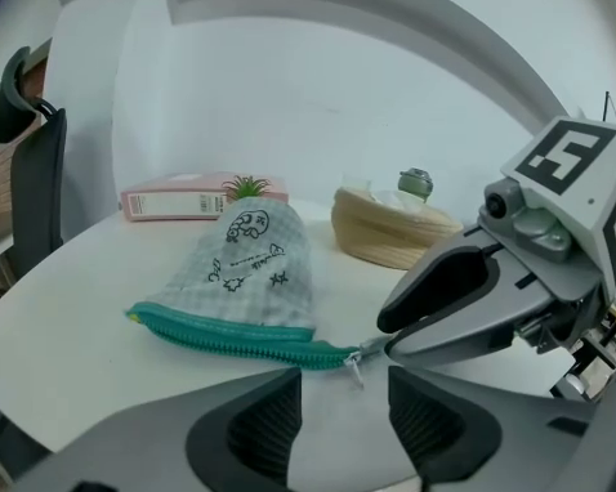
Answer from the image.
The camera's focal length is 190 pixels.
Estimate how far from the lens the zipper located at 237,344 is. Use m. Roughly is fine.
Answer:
~0.11 m.
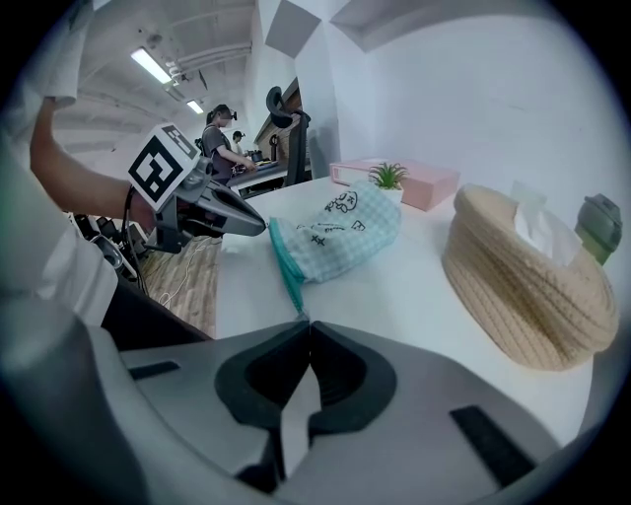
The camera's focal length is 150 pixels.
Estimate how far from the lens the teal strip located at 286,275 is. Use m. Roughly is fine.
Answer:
~0.16 m.
